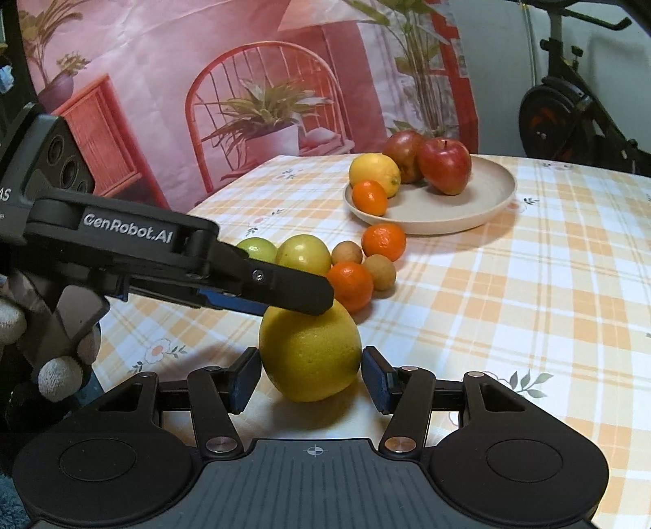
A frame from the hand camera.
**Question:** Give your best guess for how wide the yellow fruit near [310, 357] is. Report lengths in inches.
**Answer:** 1.8 in

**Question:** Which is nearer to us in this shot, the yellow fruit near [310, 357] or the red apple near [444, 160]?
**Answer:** the yellow fruit

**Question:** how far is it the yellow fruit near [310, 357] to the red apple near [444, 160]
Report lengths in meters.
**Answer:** 0.254 m

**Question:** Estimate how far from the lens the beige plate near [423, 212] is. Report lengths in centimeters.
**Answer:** 29.2 cm

